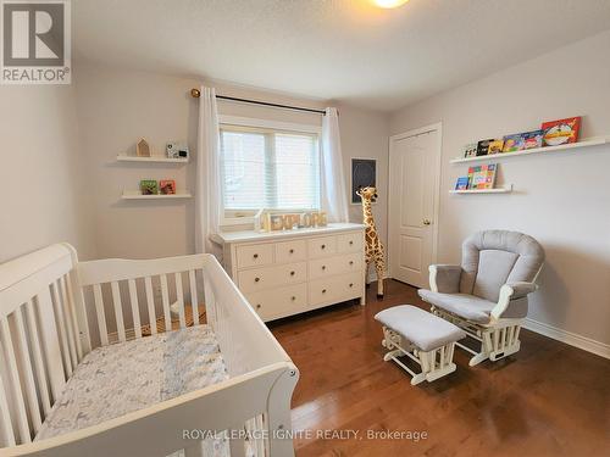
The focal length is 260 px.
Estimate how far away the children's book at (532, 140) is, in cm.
215.4
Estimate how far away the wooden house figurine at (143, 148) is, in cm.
217.8
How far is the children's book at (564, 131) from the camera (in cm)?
200.2
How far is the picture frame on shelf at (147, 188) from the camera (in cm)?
222.7
